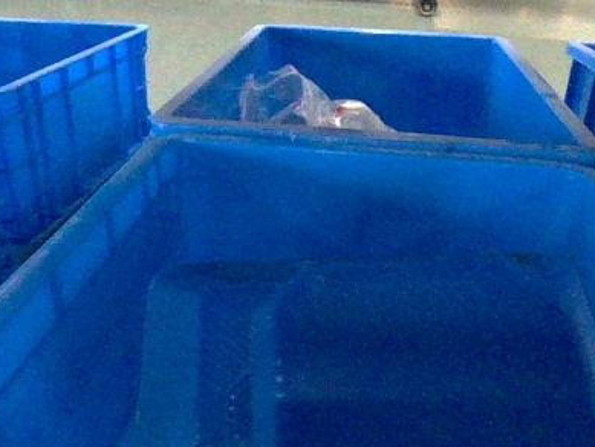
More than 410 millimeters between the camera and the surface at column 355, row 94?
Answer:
yes
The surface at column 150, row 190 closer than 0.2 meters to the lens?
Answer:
no
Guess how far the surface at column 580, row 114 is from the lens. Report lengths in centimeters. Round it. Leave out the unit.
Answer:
80
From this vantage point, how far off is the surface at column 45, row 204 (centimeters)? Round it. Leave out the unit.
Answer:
67
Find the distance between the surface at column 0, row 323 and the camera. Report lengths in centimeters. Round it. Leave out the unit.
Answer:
25
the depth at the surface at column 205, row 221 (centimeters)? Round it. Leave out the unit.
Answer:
50
